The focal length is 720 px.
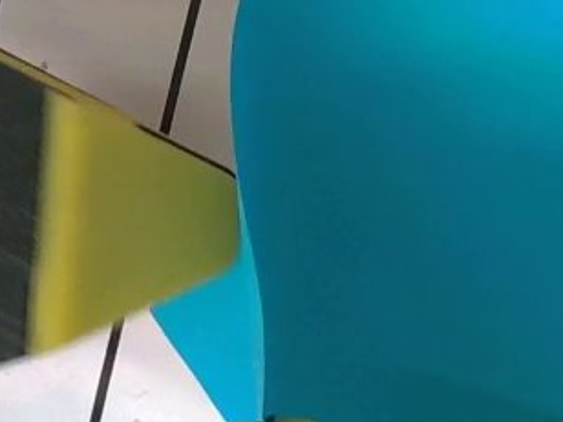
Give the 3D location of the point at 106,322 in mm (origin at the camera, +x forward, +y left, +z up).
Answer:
(102, 25, -16)

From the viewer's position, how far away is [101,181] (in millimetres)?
97

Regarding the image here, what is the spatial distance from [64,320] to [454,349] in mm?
66

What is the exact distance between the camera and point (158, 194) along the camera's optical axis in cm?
10.5

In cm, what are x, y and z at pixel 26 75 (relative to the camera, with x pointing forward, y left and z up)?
(9.1, 3.3, 1.7)

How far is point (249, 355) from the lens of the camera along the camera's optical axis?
0.155 metres

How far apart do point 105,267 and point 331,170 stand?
5.9cm

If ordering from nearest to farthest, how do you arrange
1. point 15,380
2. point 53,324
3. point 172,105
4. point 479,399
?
point 53,324
point 479,399
point 172,105
point 15,380

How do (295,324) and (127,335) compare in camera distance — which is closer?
(295,324)

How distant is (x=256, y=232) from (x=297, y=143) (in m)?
0.021

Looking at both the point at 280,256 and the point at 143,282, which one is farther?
the point at 280,256

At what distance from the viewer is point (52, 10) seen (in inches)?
8.66

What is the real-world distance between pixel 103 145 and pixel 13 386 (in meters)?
0.140

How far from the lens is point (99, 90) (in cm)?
20.0

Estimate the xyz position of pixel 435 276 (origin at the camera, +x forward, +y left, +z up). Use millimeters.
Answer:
(129, -27, -12)

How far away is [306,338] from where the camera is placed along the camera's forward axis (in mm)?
142

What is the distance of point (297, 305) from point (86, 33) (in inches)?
4.41

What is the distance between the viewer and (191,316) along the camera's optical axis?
6.49 inches

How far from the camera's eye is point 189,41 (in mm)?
180

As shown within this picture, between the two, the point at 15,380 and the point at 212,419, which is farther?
the point at 15,380

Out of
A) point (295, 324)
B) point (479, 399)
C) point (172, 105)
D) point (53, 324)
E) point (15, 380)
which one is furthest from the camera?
point (15, 380)

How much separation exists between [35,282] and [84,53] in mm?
127

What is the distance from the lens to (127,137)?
0.099 meters
